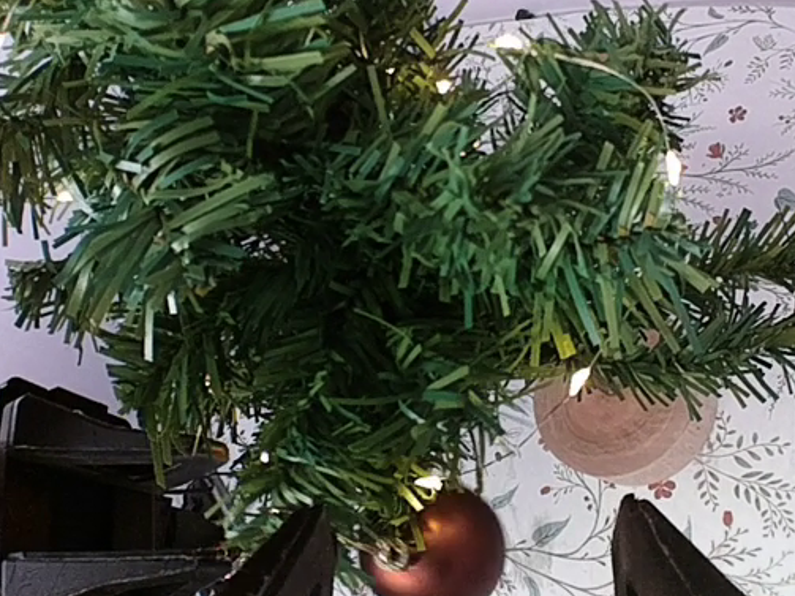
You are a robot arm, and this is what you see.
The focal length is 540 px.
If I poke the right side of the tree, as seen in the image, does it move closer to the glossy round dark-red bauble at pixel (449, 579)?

no

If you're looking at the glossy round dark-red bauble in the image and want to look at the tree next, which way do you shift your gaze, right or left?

left

